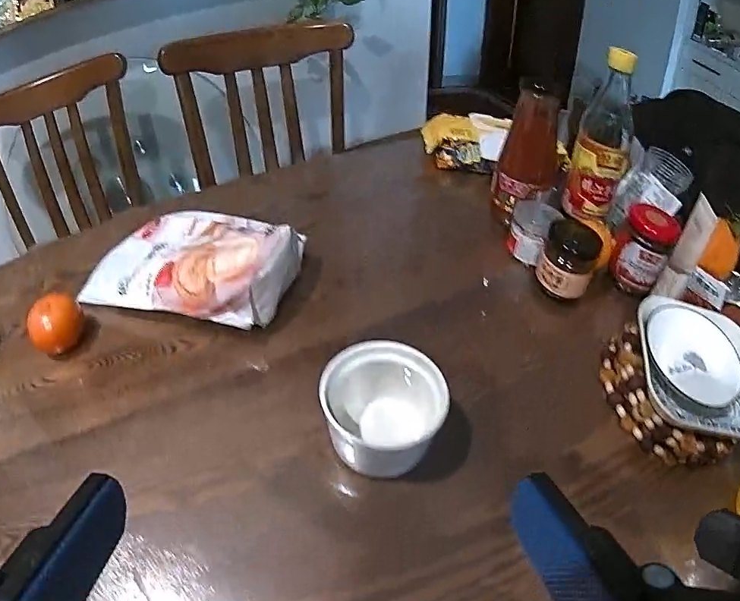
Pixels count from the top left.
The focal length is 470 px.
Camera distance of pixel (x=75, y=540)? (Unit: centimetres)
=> Somewhere near 7.2 centimetres.
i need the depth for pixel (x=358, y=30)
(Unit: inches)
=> Roughly 52.9 inches.
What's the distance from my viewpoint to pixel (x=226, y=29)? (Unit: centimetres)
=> 114.2 centimetres.
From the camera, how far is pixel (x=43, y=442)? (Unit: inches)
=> Approximately 12.6 inches.
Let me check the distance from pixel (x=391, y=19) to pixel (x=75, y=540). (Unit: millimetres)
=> That's roughly 1637 millimetres.
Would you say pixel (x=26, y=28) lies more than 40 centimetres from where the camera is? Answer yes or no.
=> yes
